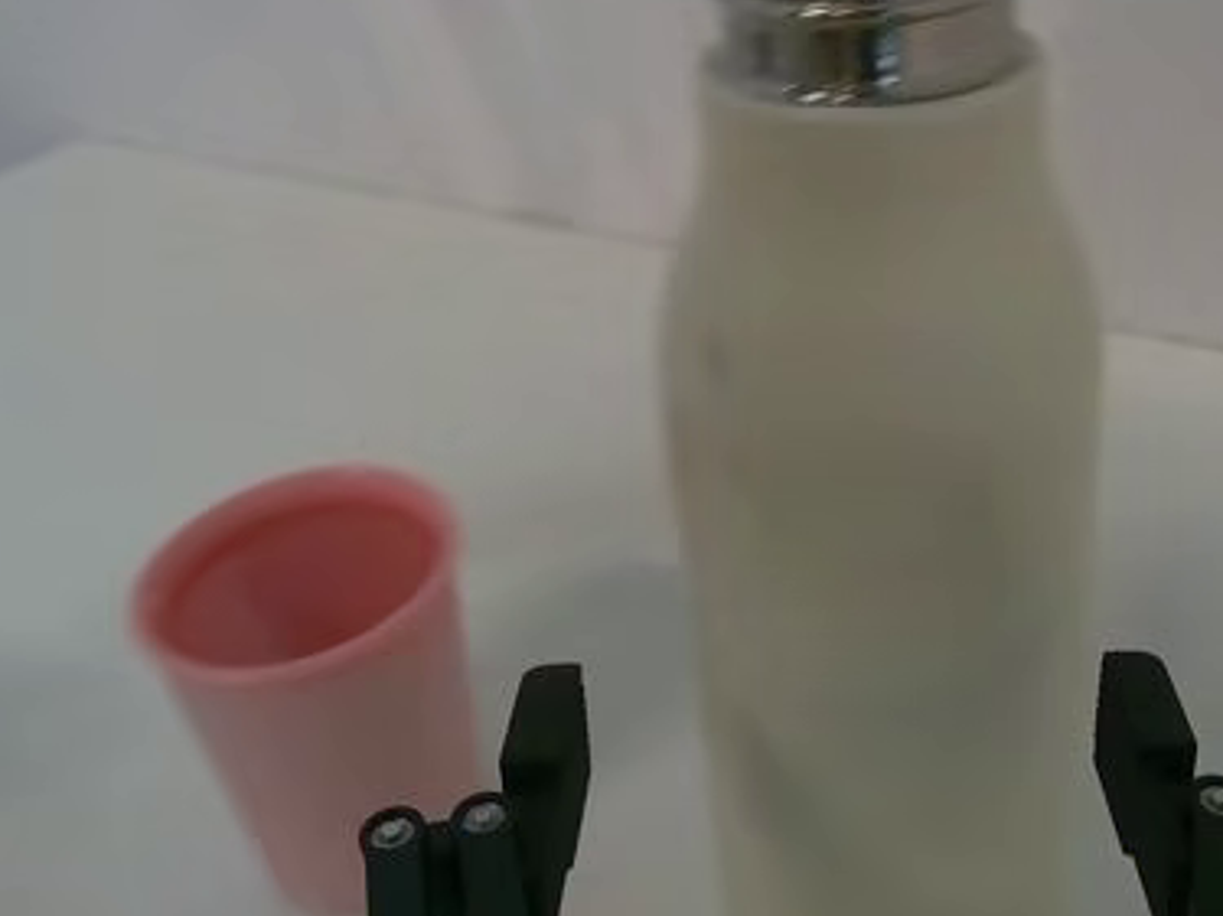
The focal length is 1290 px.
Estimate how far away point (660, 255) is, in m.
0.57
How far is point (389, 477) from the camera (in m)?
0.30
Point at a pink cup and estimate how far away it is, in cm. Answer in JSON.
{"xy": [295, 614], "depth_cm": 30.5}
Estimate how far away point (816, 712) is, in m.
0.20
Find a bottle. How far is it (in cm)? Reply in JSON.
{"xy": [882, 337], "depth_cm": 17.1}
